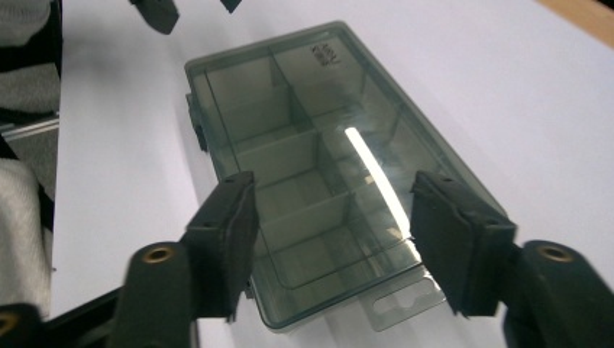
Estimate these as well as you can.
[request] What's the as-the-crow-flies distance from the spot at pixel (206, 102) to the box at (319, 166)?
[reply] 9.1 centimeters
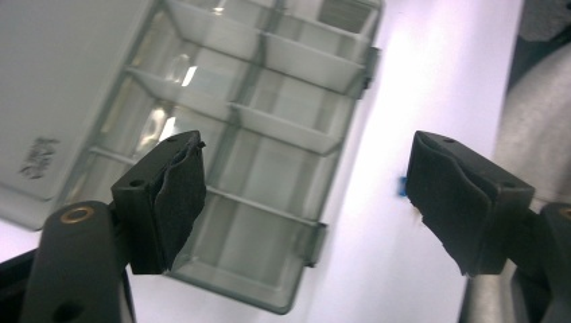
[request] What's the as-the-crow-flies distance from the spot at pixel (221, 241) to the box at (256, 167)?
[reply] 5.4 centimeters
